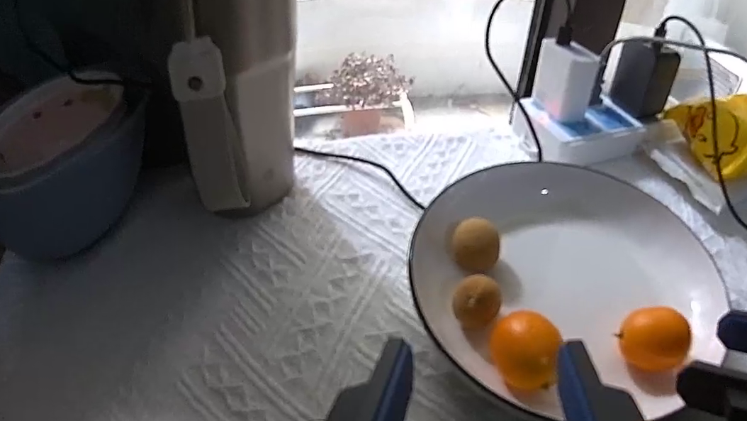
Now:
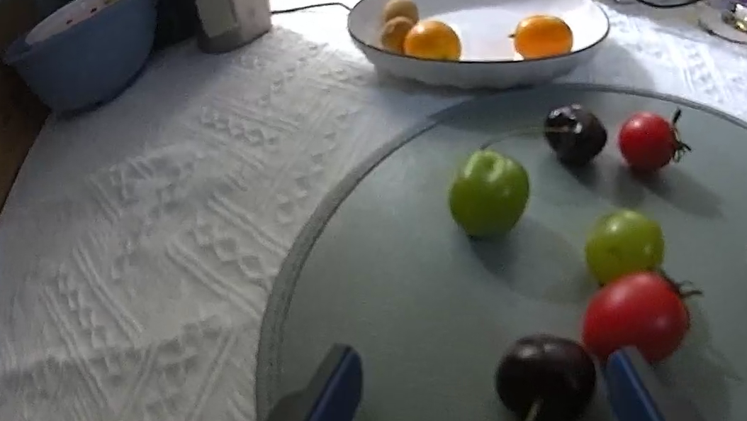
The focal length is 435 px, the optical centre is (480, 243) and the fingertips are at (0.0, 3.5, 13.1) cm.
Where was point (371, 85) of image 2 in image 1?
[437, 378]
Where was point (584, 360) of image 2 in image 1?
out of view
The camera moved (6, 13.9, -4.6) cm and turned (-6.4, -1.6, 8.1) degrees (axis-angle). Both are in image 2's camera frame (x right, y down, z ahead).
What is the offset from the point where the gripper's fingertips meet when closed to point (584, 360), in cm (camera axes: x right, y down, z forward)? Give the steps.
Match in image 1: out of view, so can't triangulate
Depth ≈ 11.7 cm
Right of the camera ≈ 2.9 cm
Down from the camera ≈ 3.3 cm
Offset = (right, down, depth) - fingertips = (2.9, 3.3, 11.7) - (0.0, 3.5, 13.1) = (2.9, -0.2, -1.4) cm
Would closing now pinch that exact spot? maybe
